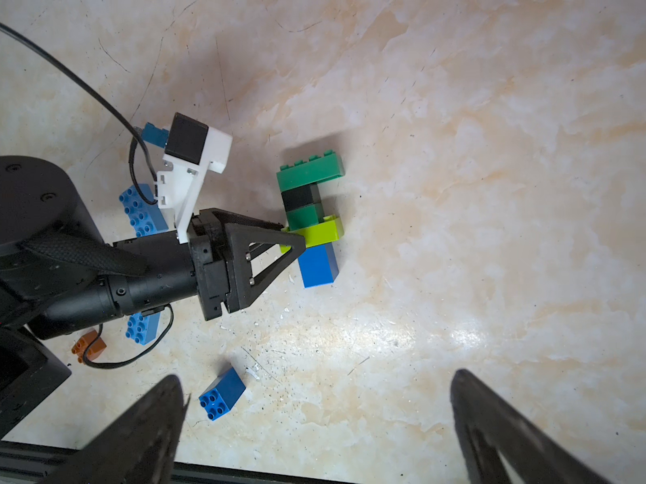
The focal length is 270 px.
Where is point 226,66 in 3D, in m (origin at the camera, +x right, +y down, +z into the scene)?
(-0.111, -0.188, 0.303)

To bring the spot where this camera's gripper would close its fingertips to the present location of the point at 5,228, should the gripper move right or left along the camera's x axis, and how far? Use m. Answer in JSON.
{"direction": "left", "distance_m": 0.154}

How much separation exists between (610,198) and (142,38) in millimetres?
518

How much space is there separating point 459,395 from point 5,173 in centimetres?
24.0

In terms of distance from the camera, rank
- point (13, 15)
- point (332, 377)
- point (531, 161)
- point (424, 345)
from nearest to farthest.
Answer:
point (531, 161)
point (424, 345)
point (332, 377)
point (13, 15)

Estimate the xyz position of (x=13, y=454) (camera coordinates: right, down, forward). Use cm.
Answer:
(-58.7, 37.6, 50.8)

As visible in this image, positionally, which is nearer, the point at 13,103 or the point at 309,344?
the point at 309,344

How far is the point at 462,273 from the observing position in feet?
0.906

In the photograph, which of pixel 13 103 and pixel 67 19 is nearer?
pixel 67 19

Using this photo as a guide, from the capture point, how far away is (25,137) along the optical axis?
392 mm

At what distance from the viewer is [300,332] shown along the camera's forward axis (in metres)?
0.329

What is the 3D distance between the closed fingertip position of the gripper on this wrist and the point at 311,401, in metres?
0.278

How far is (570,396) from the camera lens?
0.886 ft

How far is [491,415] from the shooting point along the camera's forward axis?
0.078 metres

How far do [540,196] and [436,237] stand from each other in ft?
0.307

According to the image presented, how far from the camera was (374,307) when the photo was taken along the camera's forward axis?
0.994ft

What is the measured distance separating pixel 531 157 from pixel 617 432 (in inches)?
9.92

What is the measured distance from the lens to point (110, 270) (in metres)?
0.172

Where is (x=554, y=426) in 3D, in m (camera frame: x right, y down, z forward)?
(0.227, 0.168, 0.277)

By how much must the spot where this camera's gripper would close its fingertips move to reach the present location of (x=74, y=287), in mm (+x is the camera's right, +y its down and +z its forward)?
(-162, -20, 79)

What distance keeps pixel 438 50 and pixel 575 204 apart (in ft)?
0.587

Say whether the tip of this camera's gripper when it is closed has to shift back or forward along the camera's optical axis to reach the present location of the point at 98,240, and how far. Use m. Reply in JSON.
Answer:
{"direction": "forward", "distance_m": 0.079}

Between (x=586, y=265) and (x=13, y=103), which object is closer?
(x=586, y=265)

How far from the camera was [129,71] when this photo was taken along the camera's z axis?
33.3 cm

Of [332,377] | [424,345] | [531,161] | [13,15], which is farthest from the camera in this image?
[13,15]

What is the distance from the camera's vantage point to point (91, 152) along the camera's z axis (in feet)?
1.202

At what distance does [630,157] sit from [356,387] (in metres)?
0.325
